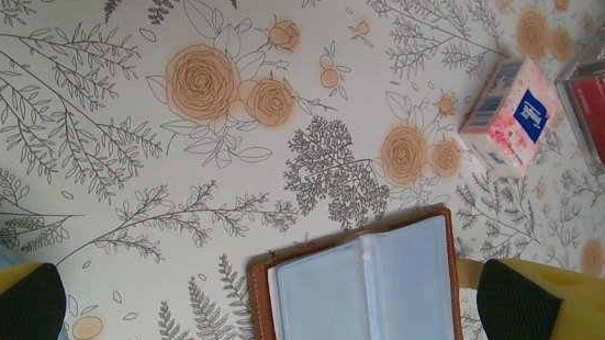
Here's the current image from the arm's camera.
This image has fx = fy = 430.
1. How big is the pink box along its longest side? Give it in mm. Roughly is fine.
about 80 mm
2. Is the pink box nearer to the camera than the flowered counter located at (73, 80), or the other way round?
the flowered counter
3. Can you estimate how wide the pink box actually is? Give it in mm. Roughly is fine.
about 53 mm
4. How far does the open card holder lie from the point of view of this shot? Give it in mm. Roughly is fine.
about 258 mm
